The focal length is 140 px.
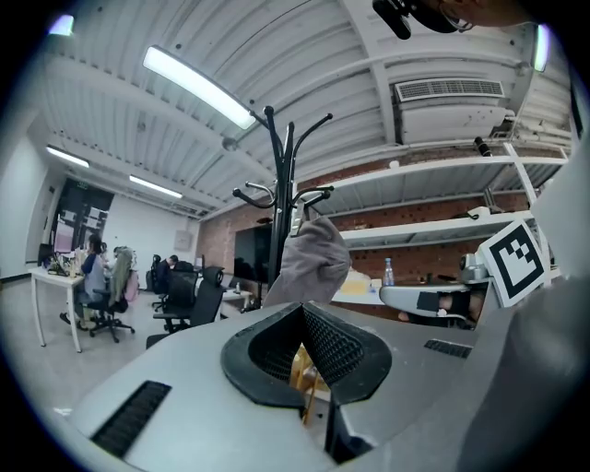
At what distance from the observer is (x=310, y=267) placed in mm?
256

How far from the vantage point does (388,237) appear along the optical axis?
888 millimetres

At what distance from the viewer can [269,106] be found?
0.22 meters

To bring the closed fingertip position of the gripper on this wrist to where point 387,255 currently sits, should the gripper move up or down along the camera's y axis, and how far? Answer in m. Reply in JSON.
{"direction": "down", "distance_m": 0.162}

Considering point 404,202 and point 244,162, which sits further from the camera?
point 244,162

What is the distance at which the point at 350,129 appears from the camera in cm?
147.7

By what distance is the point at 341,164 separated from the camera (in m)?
1.72

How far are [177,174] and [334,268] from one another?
3.51 metres

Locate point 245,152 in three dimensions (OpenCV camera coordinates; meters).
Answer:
(-0.817, -1.289, 1.925)

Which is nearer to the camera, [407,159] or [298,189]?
[407,159]

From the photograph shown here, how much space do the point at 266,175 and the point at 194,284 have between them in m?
2.24

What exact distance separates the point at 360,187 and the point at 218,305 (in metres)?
1.48

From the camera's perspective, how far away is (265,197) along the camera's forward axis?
8.110 ft

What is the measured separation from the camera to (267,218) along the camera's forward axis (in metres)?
1.81

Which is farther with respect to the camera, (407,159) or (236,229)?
(236,229)

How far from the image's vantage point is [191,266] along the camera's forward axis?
2012mm

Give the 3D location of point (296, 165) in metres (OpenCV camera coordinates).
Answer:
(-0.025, -1.187, 2.238)

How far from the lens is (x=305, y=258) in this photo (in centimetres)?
26.1

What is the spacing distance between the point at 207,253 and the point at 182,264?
1.49 meters

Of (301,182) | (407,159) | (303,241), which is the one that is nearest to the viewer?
(303,241)

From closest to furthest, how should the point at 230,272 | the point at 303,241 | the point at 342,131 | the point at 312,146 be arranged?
the point at 303,241 < the point at 342,131 < the point at 312,146 < the point at 230,272

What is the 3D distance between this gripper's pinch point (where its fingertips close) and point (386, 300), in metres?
0.11

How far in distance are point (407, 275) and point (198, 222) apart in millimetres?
5414

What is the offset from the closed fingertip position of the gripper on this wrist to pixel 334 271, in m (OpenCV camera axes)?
(0.062, 0.018, 0.151)

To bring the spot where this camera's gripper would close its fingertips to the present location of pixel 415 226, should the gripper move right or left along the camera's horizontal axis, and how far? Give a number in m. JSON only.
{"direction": "right", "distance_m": 0.711}

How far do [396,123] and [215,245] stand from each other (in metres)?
4.15

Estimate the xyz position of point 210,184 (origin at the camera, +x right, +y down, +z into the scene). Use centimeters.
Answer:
(-195.7, -112.2, 273.5)
